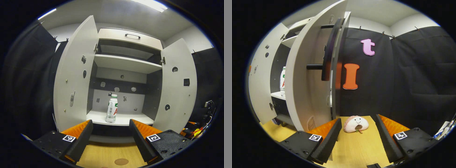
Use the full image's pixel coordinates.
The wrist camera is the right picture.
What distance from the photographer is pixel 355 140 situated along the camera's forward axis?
0.405 m

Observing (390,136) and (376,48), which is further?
(376,48)

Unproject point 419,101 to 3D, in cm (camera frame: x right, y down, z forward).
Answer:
(80.5, 21.3, 47.8)

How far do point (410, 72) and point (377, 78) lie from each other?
0.438 metres

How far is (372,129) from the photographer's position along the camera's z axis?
0.546m

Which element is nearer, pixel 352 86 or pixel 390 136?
pixel 390 136

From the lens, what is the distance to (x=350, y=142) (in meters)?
0.388

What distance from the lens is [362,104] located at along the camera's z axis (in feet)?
2.727

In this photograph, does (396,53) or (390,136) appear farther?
(396,53)

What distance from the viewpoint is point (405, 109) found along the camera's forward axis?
2.089 feet

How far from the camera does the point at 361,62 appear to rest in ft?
2.714

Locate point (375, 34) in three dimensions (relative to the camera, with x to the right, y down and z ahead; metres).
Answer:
(0.433, -0.881, 0.837)

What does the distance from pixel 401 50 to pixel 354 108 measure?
1089 millimetres

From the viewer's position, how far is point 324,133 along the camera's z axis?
84 millimetres

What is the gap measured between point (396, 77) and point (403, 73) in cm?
12.1

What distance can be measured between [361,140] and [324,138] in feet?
1.780

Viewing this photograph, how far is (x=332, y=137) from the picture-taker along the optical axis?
0.081 metres
